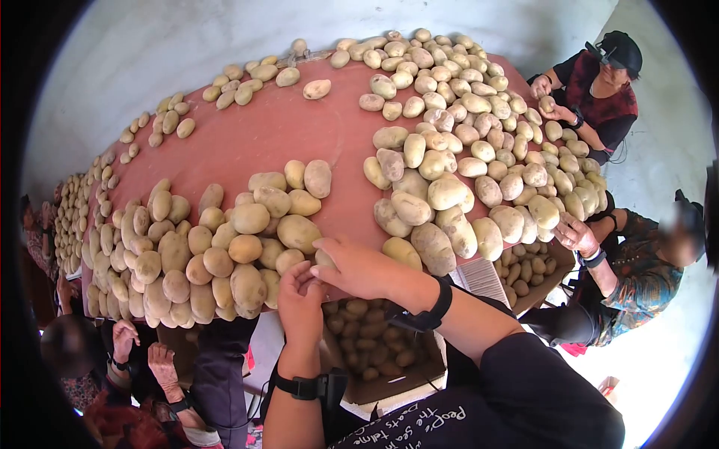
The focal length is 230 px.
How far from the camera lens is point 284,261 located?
1.168 ft

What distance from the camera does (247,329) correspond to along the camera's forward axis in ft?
1.725

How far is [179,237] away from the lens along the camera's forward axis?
322 millimetres

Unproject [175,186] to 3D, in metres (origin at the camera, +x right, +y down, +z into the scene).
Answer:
(-0.522, -0.087, 0.445)

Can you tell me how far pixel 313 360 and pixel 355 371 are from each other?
1.337 feet

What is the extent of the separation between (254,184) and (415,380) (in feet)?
2.102

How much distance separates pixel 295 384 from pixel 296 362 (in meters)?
0.034

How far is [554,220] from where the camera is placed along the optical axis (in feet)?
1.245

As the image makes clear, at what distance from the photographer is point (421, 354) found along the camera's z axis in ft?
2.014

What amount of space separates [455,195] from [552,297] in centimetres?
90.9

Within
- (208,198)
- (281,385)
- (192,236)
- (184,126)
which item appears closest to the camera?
(281,385)

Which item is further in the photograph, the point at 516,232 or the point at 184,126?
the point at 184,126

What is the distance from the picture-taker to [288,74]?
0.522 metres

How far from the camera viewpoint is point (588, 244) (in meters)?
0.351

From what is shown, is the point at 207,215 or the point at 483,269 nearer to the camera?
the point at 207,215

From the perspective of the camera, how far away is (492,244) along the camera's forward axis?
1.334 feet

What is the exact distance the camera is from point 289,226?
38.2cm

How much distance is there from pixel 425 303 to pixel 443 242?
153 millimetres

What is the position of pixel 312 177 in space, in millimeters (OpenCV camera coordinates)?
(-109, -77, 415)

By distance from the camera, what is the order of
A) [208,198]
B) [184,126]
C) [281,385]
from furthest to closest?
[184,126] > [208,198] > [281,385]

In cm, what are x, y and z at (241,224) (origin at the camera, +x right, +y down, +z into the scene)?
(-21.2, 0.9, 33.4)

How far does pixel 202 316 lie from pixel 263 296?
0.131m

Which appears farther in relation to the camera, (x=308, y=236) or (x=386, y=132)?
(x=386, y=132)
